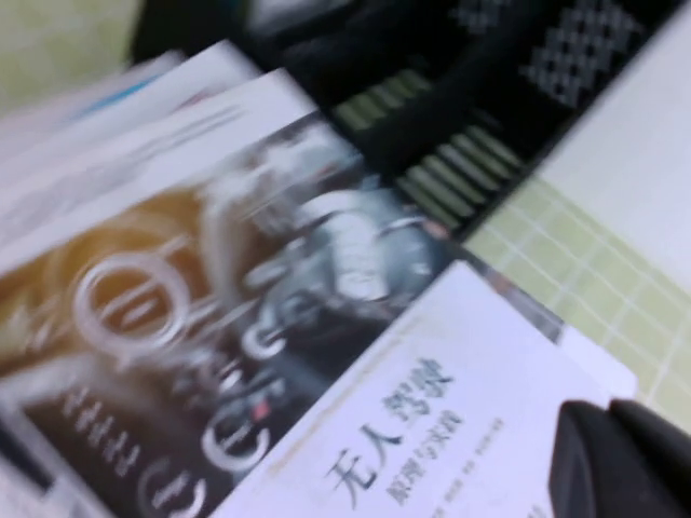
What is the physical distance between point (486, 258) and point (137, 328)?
0.30 metres

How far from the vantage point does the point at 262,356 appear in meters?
0.24

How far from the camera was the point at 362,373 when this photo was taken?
0.25 meters

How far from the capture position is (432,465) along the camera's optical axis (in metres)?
0.24

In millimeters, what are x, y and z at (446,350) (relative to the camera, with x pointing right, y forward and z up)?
(45, 269, -35)

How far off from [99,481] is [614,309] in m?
0.40

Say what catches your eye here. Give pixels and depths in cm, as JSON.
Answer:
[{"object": "book", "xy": [270, 325], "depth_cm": 24.6}]

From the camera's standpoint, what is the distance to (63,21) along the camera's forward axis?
1.499 ft

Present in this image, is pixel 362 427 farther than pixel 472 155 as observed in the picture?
No

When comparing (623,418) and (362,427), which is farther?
(362,427)

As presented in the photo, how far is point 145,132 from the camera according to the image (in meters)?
0.28

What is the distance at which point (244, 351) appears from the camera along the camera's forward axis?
236 mm

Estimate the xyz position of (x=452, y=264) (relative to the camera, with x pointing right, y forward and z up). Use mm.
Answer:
(53, 296, 1)

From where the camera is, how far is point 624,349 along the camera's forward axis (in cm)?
46.7

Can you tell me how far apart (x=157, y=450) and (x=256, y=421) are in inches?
1.33

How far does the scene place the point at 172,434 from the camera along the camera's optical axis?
0.21 meters

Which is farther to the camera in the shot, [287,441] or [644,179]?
[644,179]

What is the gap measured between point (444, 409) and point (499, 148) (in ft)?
1.12
